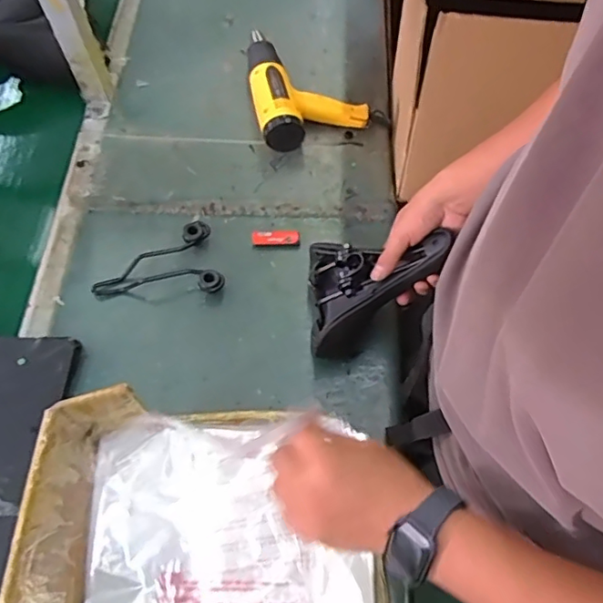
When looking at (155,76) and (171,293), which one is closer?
(171,293)

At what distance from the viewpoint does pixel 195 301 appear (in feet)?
2.80

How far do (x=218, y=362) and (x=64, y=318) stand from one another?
0.23 metres

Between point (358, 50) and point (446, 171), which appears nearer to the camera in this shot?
point (446, 171)

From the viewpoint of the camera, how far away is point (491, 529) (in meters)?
0.41

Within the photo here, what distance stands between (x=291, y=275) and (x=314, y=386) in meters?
0.18

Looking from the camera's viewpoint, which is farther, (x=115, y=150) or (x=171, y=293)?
(x=115, y=150)

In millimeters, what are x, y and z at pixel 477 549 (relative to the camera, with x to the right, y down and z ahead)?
(132, 184, 402)

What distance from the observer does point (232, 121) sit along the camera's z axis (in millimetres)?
1003

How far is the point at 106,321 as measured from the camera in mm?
844

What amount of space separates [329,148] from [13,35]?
0.59 m

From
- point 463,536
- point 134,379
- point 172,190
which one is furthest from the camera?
point 172,190

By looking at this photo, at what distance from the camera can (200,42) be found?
110.6 cm

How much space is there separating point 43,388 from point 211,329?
0.23 metres

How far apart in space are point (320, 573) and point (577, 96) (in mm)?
546

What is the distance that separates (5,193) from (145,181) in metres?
0.52

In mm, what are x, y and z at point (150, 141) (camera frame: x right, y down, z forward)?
(-256, -280, 991)

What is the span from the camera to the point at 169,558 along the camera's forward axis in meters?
0.63

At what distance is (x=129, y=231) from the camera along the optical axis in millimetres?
900

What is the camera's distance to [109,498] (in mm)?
629

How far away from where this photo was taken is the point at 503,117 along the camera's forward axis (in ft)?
2.39

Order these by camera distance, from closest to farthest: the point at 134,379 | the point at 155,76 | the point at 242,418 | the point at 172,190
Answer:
the point at 242,418 < the point at 134,379 < the point at 172,190 < the point at 155,76

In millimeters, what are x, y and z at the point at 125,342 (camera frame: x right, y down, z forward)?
(-247, 56, 830)
